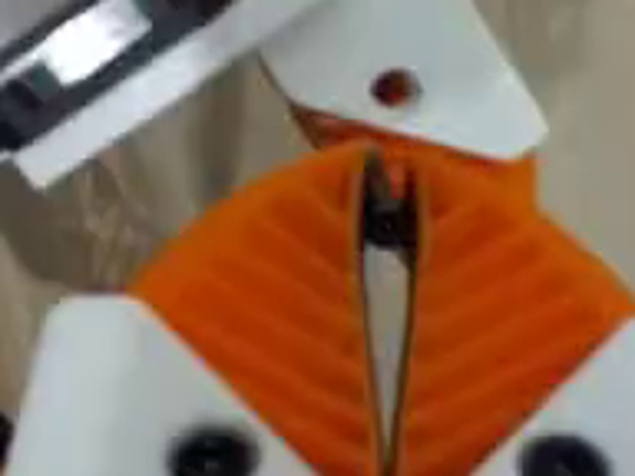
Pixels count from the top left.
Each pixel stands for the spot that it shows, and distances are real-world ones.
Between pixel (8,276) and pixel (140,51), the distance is 251 mm.
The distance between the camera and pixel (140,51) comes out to 211 mm.
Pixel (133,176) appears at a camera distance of 430 mm.
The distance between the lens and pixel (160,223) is 436 mm.
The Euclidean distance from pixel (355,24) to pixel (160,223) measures 221 mm.
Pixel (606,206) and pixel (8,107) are 272 mm apart.
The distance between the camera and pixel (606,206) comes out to 432 mm.
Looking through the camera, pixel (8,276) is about 445 mm away.
